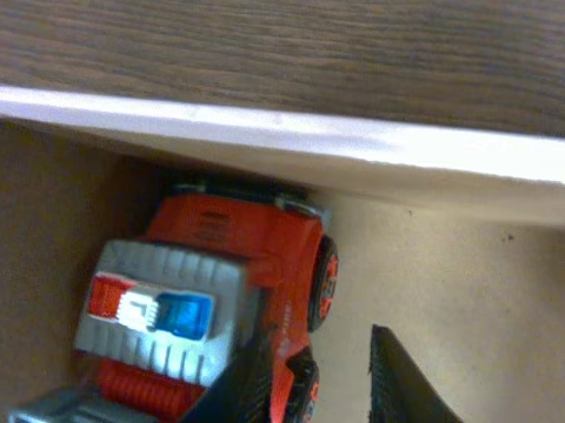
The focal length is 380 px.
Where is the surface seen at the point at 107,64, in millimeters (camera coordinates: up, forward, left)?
(70, 185, 82)

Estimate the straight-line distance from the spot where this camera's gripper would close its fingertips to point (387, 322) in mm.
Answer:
58

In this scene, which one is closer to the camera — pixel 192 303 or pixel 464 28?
pixel 192 303

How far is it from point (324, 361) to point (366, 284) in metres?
0.034

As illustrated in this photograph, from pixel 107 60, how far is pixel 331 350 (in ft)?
0.545

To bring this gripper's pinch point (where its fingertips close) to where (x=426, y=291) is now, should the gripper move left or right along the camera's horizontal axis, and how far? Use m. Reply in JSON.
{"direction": "right", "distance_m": 0.047}

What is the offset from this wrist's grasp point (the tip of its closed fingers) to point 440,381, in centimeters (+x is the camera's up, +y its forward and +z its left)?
(-2.7, 4.0, -5.1)

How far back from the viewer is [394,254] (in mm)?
141

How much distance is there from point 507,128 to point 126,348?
0.140 m

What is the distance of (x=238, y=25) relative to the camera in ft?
0.548

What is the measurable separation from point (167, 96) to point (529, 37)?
0.488 feet

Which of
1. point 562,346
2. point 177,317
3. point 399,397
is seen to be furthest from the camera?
point 562,346

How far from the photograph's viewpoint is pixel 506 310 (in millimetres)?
129

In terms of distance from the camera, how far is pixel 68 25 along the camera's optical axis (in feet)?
0.634

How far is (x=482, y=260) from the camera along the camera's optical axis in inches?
5.20

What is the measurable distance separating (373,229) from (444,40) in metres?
0.078

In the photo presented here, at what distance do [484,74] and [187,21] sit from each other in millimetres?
128

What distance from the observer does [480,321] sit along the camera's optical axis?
0.431 ft

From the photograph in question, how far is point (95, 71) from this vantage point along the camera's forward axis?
0.187 m

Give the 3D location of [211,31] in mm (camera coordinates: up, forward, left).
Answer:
(80, 171, 31)

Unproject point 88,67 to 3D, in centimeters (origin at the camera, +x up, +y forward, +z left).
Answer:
(6.9, 18.9, 9.2)

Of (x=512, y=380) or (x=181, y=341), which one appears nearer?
(x=181, y=341)

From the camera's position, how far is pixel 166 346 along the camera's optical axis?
0.091 meters

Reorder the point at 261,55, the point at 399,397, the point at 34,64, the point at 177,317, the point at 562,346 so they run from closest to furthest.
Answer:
1. the point at 399,397
2. the point at 177,317
3. the point at 562,346
4. the point at 261,55
5. the point at 34,64

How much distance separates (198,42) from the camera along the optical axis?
0.565 feet

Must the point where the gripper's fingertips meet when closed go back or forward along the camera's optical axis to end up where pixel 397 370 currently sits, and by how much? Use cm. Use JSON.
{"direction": "back", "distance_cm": 2.5}
